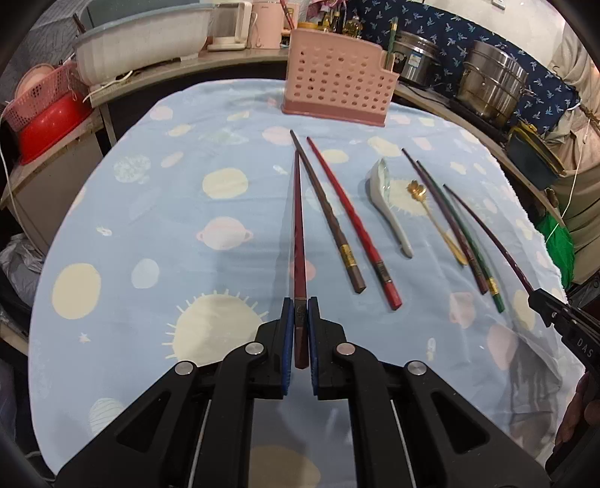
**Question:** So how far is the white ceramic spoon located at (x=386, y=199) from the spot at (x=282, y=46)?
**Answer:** 96.4 cm

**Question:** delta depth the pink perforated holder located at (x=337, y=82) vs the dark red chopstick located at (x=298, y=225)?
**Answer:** 10.7 cm

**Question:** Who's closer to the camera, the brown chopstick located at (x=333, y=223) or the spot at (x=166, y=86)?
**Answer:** the brown chopstick located at (x=333, y=223)

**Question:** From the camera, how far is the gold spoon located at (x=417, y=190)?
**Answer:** 24.6 cm

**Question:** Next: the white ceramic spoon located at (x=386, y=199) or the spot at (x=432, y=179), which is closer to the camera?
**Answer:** the white ceramic spoon located at (x=386, y=199)

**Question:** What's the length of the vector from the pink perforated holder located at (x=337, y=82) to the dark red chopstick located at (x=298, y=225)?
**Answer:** 26.8 cm

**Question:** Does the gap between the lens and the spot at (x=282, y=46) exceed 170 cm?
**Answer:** no

